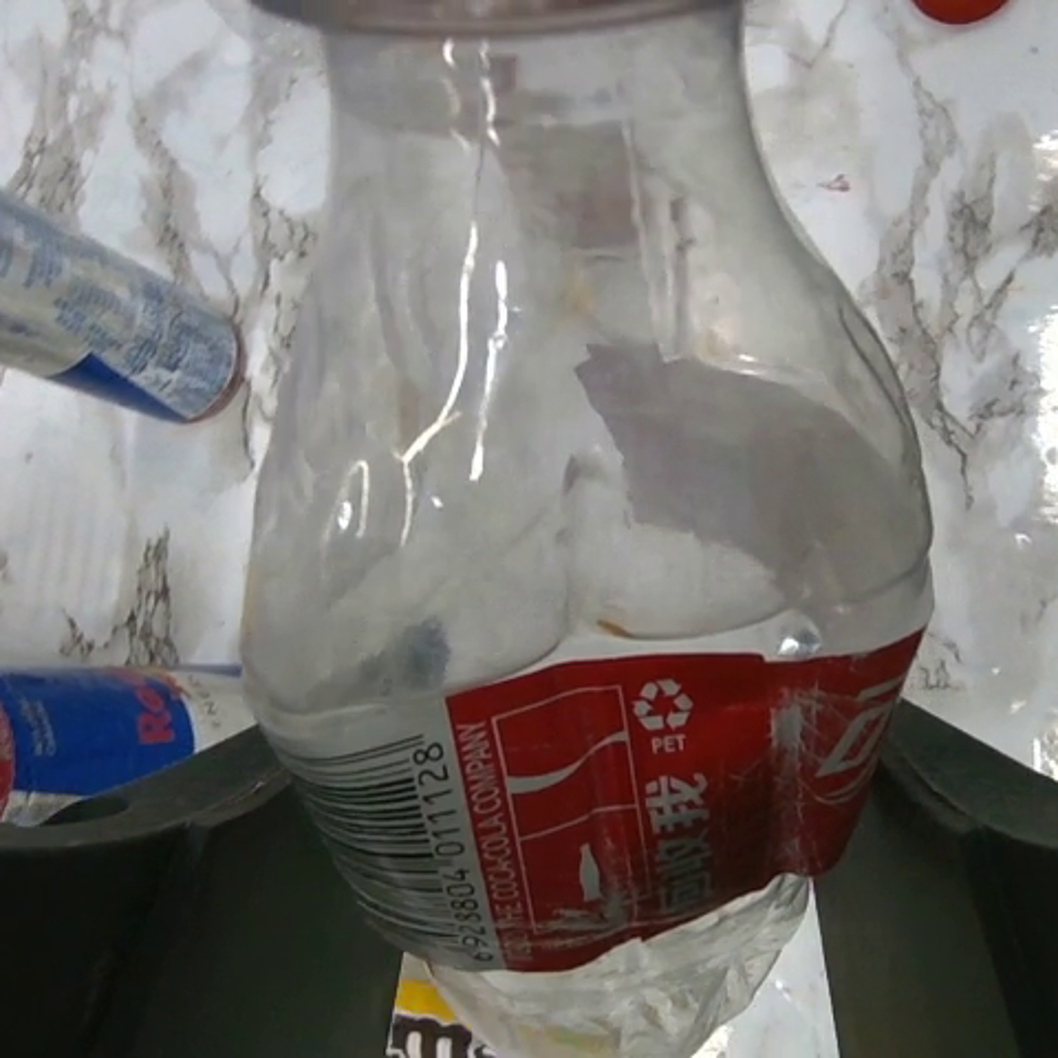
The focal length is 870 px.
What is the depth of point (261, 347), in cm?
35.9
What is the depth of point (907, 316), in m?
0.304
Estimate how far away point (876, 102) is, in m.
0.316
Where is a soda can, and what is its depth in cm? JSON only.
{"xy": [42, 298], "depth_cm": 26.9}
